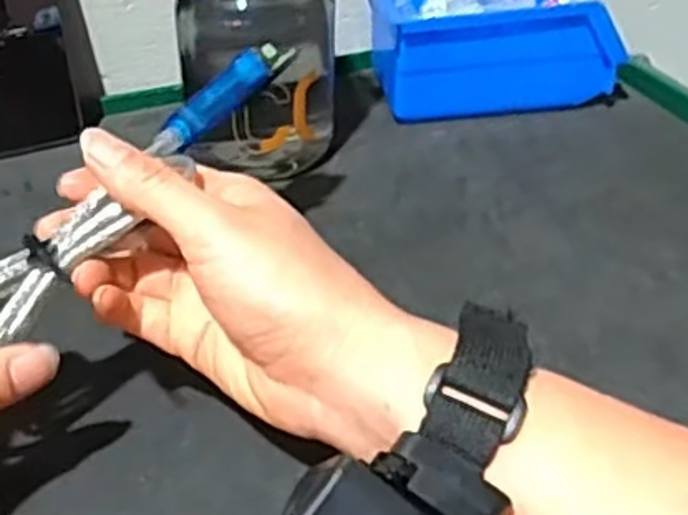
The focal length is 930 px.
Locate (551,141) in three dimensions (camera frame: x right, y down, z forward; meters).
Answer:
(0.115, -0.068, 0.584)

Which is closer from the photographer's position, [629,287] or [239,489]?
[239,489]

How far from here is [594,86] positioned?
60.5 cm

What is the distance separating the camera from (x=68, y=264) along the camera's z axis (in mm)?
328

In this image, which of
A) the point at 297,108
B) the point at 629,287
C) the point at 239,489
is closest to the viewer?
the point at 239,489

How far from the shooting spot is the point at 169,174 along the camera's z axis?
31.8cm

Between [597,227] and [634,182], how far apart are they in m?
0.06

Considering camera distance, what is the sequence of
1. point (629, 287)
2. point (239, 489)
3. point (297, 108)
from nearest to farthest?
point (239, 489) < point (629, 287) < point (297, 108)

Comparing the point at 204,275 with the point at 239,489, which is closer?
the point at 204,275

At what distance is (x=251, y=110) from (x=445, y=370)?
0.26m

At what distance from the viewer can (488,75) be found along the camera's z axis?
1.947ft

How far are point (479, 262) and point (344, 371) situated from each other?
19.3cm

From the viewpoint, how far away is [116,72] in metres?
0.61

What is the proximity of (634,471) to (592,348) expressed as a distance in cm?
15.2

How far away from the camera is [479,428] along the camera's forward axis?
288 millimetres

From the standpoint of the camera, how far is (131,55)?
0.61m

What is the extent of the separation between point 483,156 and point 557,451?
31.1 cm

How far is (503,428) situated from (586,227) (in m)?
0.24

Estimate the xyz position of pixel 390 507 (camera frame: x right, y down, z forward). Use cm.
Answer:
(1.1, 6.9, 26.7)

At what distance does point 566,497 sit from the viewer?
0.28 m

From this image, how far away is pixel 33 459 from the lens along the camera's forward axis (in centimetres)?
36.4

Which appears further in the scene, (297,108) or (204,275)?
(297,108)

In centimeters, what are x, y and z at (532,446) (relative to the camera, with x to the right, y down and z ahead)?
(5.1, 5.4, 28.6)
